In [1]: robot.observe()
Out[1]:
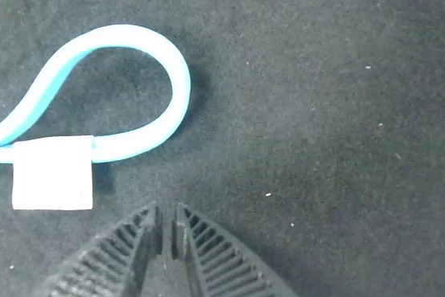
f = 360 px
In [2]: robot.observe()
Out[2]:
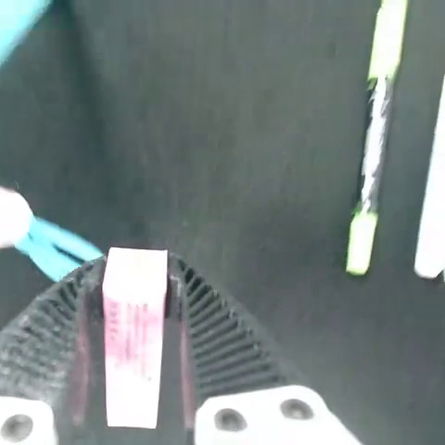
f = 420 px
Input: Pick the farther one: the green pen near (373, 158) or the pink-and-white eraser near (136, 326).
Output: green pen
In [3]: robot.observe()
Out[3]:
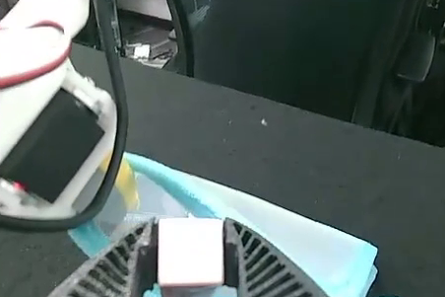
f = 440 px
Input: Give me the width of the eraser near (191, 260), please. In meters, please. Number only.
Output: 0.017
